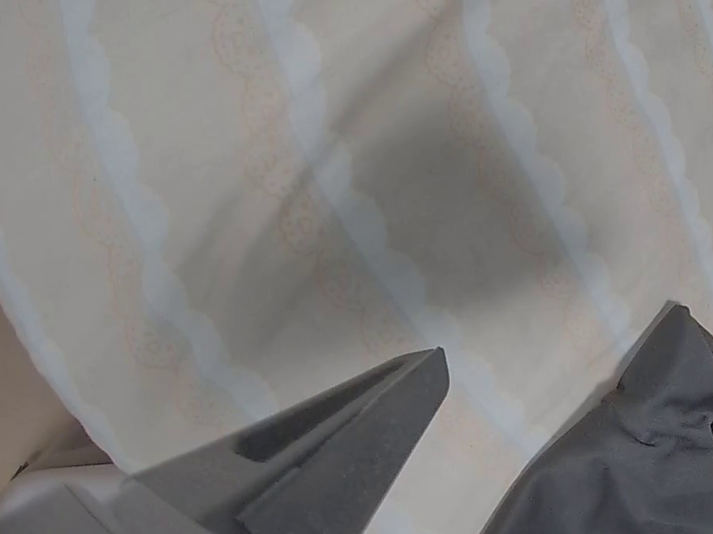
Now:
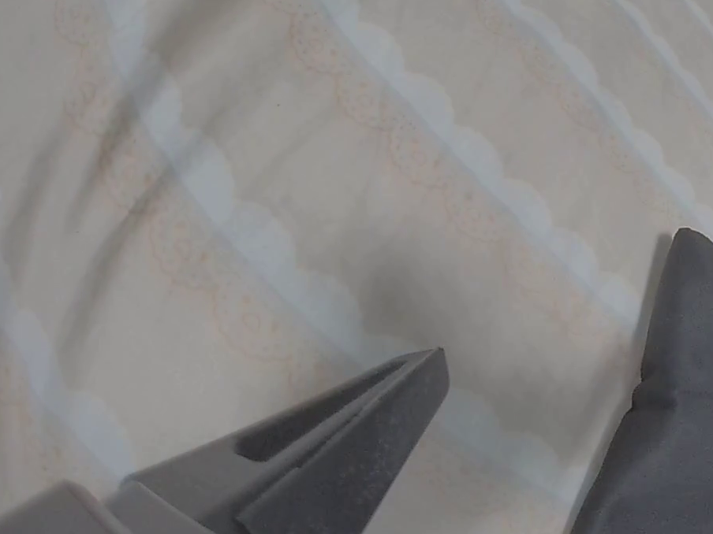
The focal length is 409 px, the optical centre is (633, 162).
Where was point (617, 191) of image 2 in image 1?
[664, 269]
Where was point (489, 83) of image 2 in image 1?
[599, 168]
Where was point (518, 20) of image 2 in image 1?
[639, 108]
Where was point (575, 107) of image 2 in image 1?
[658, 195]
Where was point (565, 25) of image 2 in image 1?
[676, 114]
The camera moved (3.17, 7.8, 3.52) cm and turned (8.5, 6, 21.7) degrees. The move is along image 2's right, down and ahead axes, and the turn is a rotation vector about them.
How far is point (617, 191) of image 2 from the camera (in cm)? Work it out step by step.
In image 1: (664, 269)
Lens distortion: small
With the camera's turn undone = (664, 269) rotated by (-8.5, -6, -21.7) degrees = (673, 322)
Disparity in y = 322 - 191 = 131 px
Pixels from centre = 322 - 162 = 160 px
Depth = (focal length * move down - pixels from centre * move ahead) / disparity = (409 * 7.8 - 160 * 3.52) / 131 = (3190.2 - 563.2) / 131 = 2627 / 131 = 20.1 cm
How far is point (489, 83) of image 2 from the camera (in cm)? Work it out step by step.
In image 1: (599, 168)
Lens distortion: small
With the camera's turn undone = (599, 168) rotated by (-8.5, -6, -21.7) degrees = (572, 249)
Disparity in y = 249 - 83 = 166 px
Pixels from centre = 249 - 162 = 87 px
Depth = (focal length * move down - pixels from centre * move ahead) / disparity = (409 * 7.8 - 87 * 3.52) / 166 = (3190.2 - 306.24) / 166 = 2883.96 / 166 = 17.4 cm
